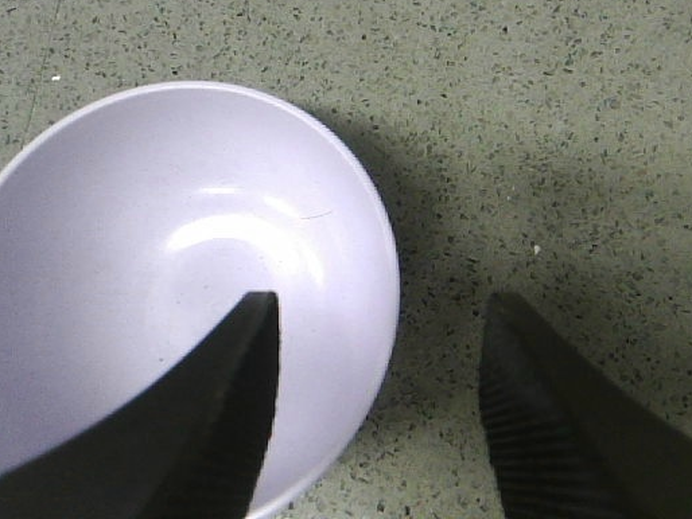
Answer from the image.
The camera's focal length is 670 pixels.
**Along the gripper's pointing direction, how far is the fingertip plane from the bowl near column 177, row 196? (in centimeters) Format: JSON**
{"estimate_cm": 12.5}

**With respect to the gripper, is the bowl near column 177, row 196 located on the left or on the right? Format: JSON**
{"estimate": "left"}

